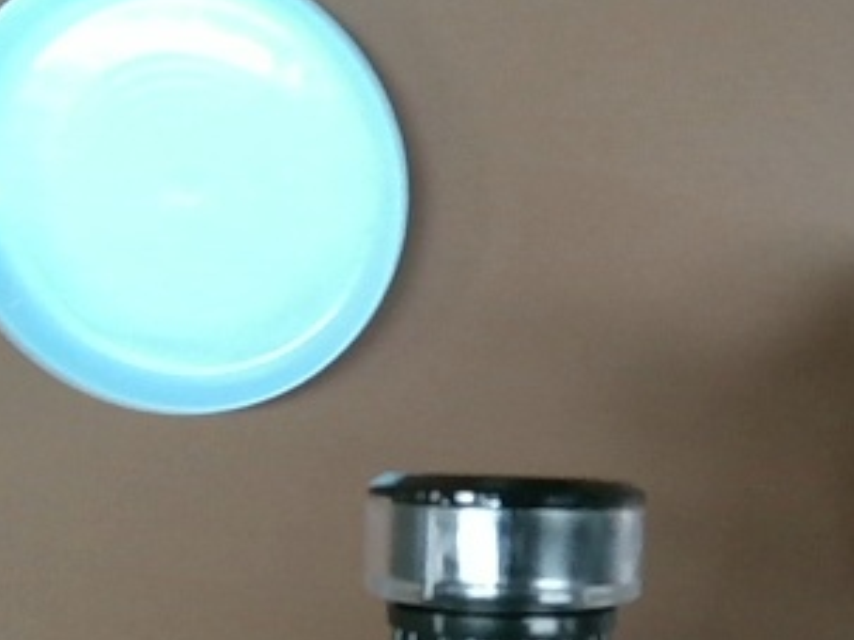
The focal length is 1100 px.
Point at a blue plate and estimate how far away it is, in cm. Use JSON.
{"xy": [173, 162], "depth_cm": 45.5}
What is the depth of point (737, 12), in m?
0.466
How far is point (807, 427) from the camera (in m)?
0.517
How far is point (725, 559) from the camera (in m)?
0.530
